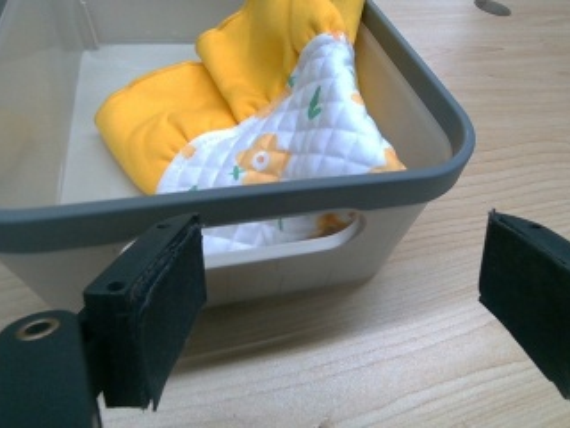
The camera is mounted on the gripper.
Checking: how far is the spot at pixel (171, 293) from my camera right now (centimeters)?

The depth is 7.9 cm.

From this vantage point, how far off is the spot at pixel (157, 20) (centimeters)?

Looks like 31.5 cm.

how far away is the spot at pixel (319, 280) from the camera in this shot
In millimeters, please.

It's 188 mm away.

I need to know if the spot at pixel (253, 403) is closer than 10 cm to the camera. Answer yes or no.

no

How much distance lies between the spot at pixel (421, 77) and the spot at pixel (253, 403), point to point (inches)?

6.6 in

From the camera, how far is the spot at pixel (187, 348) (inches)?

Depth: 7.0 in.

